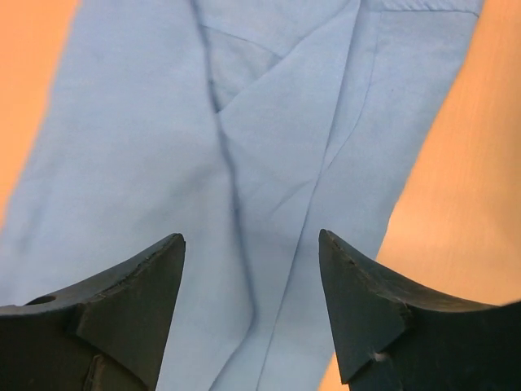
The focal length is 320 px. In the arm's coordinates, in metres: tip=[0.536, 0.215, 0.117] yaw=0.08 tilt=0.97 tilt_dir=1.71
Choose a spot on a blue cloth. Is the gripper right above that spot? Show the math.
Blue cloth: at (245, 126)
Spot straight below the gripper: (264, 236)
Gap right in the image ≈ -0.012 m
Gap up in the image ≈ 0.076 m
Image right, in the arm's axes = (cos(yaw), sin(yaw)) = (cos(0.08), sin(0.08)) = (0.997, 0.080)
Image up, in the arm's axes = (-sin(yaw), cos(yaw)) = (-0.080, 0.997)
Move = gap right × image right + gap up × image up = -0.012 × (0.997, 0.080) + 0.076 × (-0.080, 0.997) = (-0.018, 0.075) m
Goal = tip + move = (0.536, 0.215) + (-0.018, 0.075) = (0.518, 0.290) m
Length of the move = √((-0.018)² + 0.075²) = 0.077 m
Lined up (within 0.02 m)? 0.077 ≥ 0.02, so no
